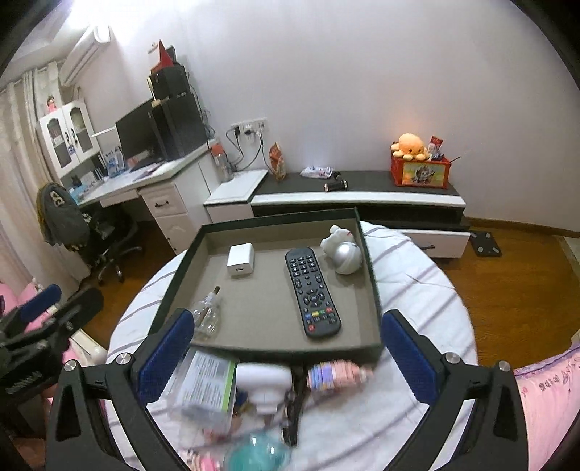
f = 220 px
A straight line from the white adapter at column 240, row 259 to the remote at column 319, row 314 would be 16 centimetres long.
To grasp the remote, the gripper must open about 4 centimetres.
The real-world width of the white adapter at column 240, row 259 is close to 4 centimetres.
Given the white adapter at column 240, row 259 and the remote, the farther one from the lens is the white adapter.
